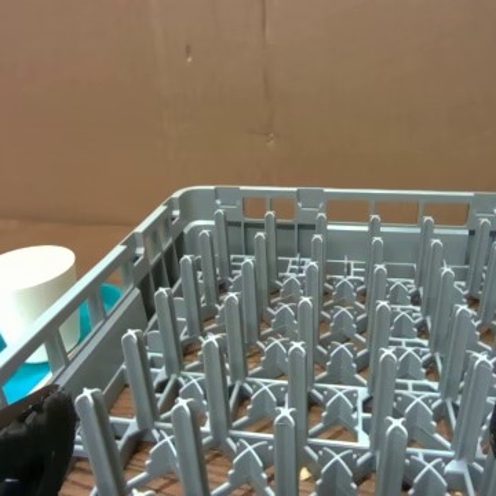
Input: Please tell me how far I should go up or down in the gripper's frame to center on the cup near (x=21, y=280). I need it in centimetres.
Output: It's 10.4 cm down.
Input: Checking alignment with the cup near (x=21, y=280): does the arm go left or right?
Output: Should be left.
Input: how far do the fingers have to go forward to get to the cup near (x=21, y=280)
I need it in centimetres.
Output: 24.4 cm more.
